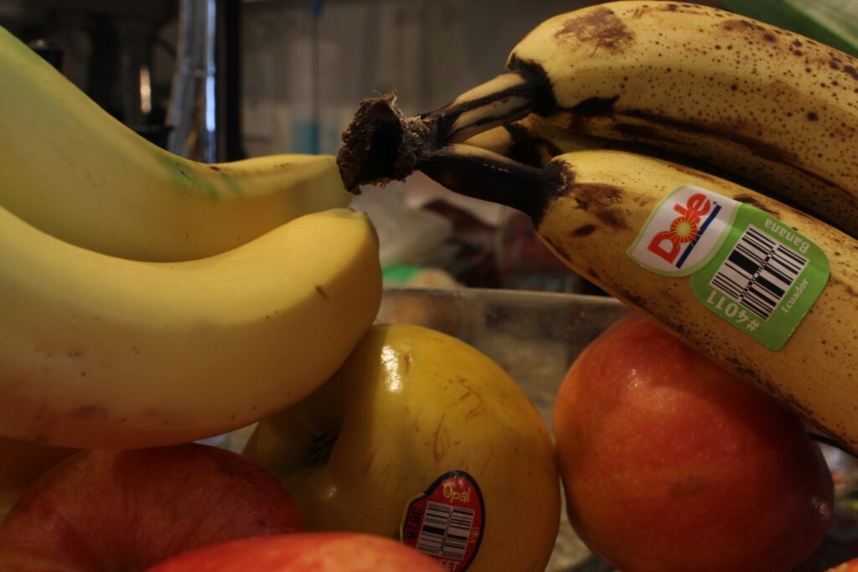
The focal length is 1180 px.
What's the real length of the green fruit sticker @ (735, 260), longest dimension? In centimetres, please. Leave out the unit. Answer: 3.6
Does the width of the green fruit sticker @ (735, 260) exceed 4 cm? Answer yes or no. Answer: no
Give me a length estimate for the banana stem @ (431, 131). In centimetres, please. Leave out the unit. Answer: 4.5
